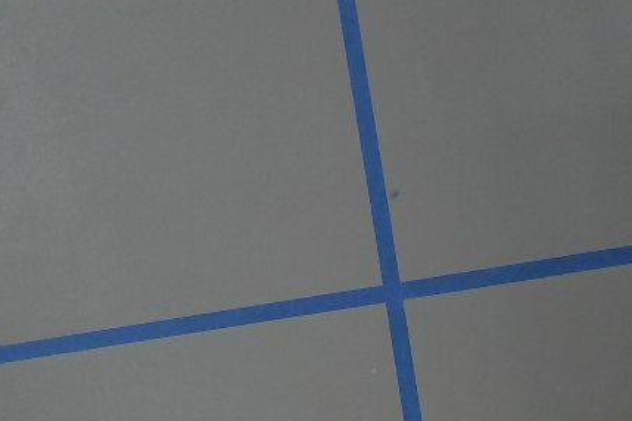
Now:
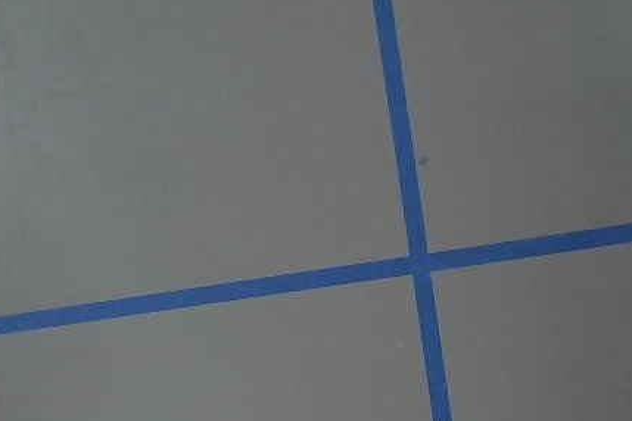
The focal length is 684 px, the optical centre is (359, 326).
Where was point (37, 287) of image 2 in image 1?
[27, 319]
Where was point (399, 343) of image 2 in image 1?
[374, 368]
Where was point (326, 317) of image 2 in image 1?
[304, 344]
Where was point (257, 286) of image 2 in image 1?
[237, 315]
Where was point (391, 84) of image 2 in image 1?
[362, 122]
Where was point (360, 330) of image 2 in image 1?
[336, 356]
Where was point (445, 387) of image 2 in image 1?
[418, 410]
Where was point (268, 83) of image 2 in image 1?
[246, 122]
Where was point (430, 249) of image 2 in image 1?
[403, 278]
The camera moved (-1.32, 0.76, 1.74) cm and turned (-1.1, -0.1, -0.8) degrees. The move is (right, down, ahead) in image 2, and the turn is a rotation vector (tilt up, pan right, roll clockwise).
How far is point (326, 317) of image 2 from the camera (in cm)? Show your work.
Same point in image 1: (304, 344)
Lens distortion: small
With the camera's turn undone = (304, 344) rotated by (1.1, 0.1, 0.8) degrees = (305, 330)
Disparity in x = 305 - 326 = -21 px
Pixels from centre = 305 - 359 = -54 px
Depth = (focal length × move right - pixels from centre × move ahead) / disparity = (684 × (-1.32) - (-54) × 1.74) / (-21) = (-902.88 - (-93.96)) / (-21) = -808.92 / (-21) = 38.5 cm
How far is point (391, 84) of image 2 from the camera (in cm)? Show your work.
Same point in image 1: (362, 122)
Lens distortion: small
With the camera's turn undone = (362, 122) rotated by (1.1, 0.1, 0.8) degrees = (366, 108)
Disparity in x = 366 - 391 = -25 px
Pixels from centre = 366 - 359 = 7 px
Depth = (focal length × move right - pixels from centre × move ahead) / disparity = (684 × (-1.32) - 7 × 1.74) / (-25) = (-902.88 - 12.18) / (-25) = -915.06 / (-25) = 36.6 cm
